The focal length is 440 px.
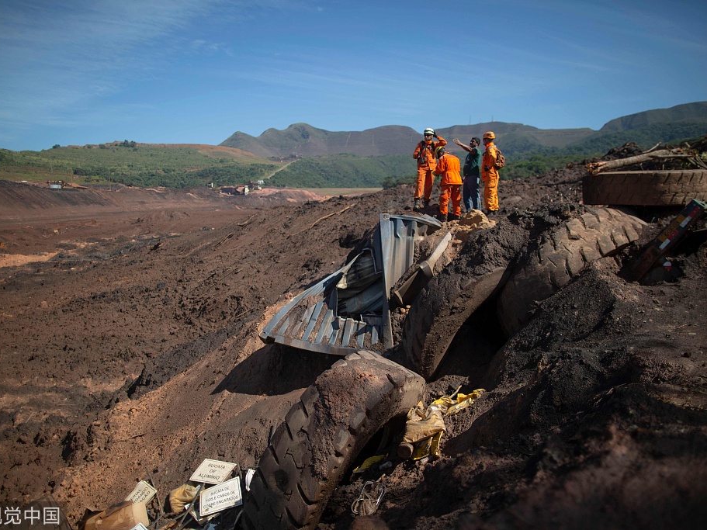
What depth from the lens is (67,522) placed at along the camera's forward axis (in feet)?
13.8

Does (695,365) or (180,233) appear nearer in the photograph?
(695,365)

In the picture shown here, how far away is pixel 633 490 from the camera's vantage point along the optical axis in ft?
4.85

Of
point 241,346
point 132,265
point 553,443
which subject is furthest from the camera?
point 132,265

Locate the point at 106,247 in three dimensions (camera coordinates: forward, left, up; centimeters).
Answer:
(1869, 1039, 75)

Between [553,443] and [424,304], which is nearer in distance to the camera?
[553,443]

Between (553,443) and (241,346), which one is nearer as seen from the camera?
(553,443)

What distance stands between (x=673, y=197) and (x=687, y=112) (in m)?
88.5

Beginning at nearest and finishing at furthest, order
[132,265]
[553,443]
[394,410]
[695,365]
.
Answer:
1. [553,443]
2. [695,365]
3. [394,410]
4. [132,265]

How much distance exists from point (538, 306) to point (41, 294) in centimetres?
1249

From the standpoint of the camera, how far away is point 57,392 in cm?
678

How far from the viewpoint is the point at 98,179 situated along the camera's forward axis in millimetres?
41488

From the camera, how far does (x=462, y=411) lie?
3.40 m

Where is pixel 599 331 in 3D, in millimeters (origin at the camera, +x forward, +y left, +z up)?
(3499, -1930, -523)

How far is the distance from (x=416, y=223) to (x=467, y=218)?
2.44ft

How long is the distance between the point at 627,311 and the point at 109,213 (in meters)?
32.2

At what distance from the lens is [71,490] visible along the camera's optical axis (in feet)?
15.6

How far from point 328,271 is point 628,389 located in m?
6.63

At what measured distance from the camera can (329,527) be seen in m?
3.04

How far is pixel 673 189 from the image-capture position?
15.6ft

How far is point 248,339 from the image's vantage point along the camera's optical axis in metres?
6.98

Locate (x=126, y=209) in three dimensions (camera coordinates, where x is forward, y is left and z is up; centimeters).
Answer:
(3233, 1651, 407)

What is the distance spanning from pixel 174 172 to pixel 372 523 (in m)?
61.2
